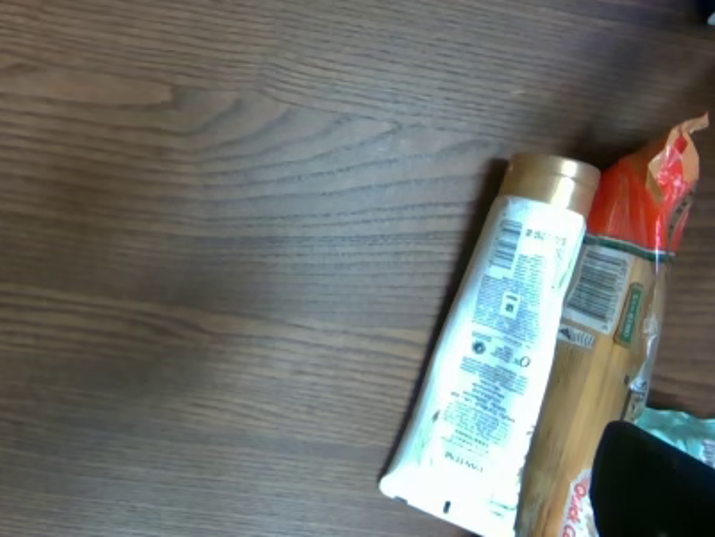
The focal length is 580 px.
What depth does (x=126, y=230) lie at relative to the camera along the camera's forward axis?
0.313 meters

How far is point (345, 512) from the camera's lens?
35.8cm

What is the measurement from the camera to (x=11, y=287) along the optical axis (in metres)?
0.302

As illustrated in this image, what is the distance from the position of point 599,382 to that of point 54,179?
31.6 cm

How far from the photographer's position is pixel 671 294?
0.390 metres

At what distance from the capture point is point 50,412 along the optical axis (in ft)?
1.030

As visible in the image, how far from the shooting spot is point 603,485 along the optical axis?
9.3 cm

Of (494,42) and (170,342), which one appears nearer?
(170,342)

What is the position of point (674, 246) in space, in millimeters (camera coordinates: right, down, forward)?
(166, -12, 331)

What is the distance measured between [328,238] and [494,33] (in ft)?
0.508

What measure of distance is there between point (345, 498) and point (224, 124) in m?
0.233

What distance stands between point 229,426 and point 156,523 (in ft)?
0.237

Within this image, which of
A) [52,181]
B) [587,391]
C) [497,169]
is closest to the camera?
[52,181]

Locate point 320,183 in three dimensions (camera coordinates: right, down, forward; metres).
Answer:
(-0.022, -0.049, 0.334)

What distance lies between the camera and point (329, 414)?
34.9 cm

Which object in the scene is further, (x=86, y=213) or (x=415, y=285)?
(x=415, y=285)

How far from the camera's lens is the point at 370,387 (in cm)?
35.3

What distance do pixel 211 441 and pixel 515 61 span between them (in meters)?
0.286

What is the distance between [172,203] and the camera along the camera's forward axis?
0.317m

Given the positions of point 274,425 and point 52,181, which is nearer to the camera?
point 52,181

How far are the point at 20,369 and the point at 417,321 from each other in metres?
0.231

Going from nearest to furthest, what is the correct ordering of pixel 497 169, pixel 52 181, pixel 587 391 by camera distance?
pixel 52 181 < pixel 587 391 < pixel 497 169

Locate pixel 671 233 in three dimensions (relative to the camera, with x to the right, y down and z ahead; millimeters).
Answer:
(162, -19, 326)
